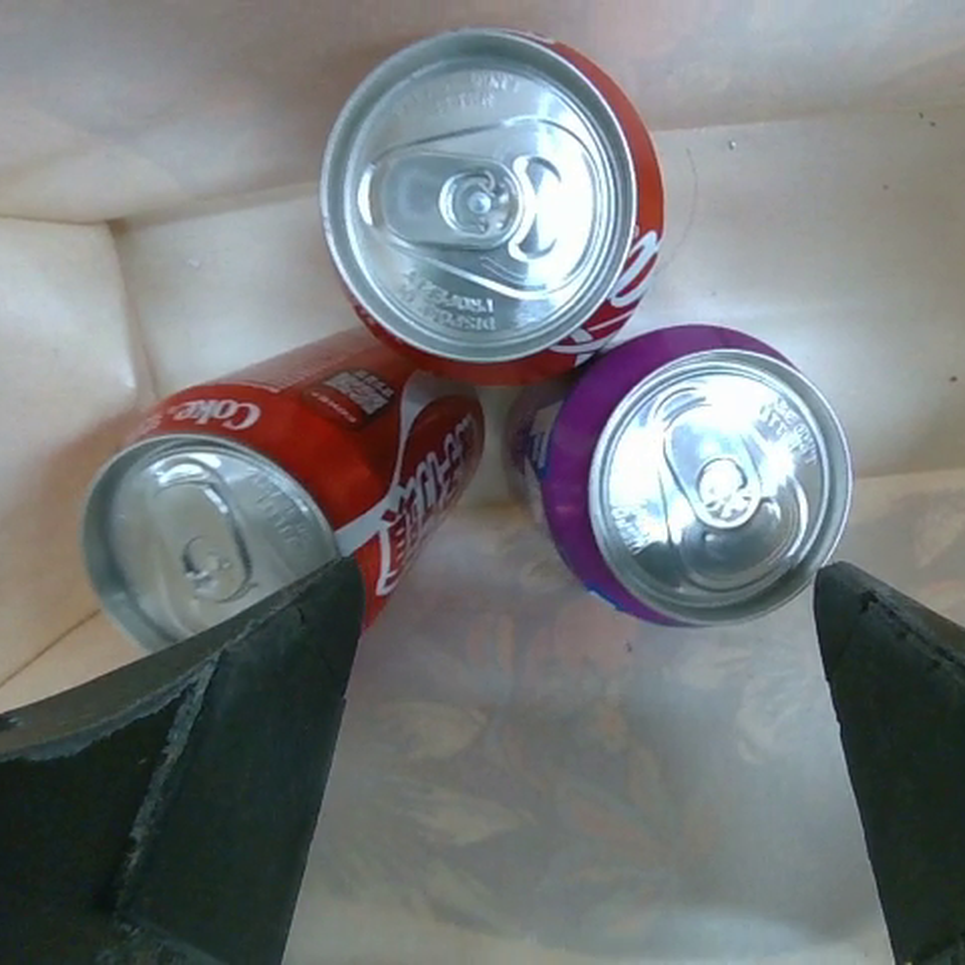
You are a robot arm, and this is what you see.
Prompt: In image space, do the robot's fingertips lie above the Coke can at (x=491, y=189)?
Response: No

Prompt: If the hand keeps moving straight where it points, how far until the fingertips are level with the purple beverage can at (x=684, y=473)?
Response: 1.4 cm

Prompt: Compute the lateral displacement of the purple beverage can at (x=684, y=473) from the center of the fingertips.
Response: Right by 1.7 cm

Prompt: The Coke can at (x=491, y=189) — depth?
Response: 13.1 cm

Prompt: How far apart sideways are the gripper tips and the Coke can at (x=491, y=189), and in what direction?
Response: Left by 1.7 cm

